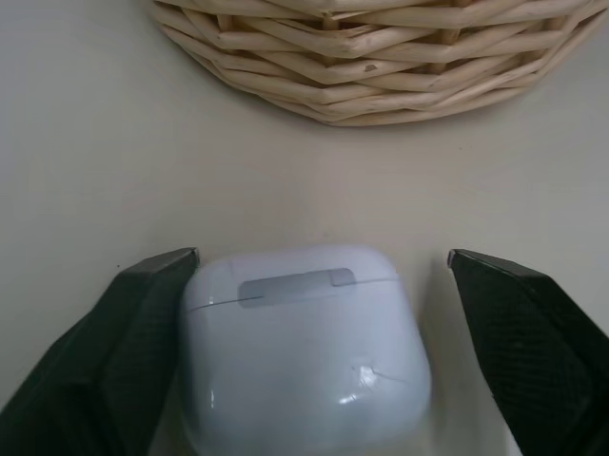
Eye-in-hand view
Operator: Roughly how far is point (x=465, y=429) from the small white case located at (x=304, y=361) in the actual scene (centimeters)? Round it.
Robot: About 5 centimeters.
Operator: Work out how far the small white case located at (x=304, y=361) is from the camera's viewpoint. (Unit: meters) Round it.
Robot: About 0.07 meters.
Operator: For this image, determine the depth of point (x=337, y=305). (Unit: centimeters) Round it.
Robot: About 8 centimeters.
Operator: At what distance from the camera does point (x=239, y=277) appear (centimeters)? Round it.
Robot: About 9 centimeters.
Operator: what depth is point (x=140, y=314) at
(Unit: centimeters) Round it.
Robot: About 6 centimeters.
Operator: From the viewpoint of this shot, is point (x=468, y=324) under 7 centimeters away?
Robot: No.
